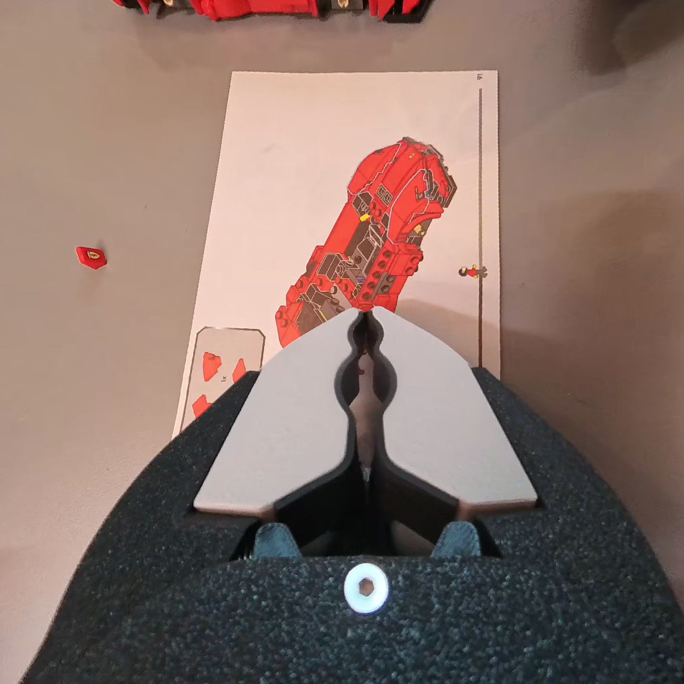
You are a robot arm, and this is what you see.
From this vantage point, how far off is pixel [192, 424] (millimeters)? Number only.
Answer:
84
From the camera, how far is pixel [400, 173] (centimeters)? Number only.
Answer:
15.8
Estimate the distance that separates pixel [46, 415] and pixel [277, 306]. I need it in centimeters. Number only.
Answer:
10.4
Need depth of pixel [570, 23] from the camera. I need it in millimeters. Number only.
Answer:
161
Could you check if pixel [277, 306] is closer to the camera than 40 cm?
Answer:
Yes
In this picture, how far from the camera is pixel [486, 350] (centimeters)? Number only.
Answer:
13.7
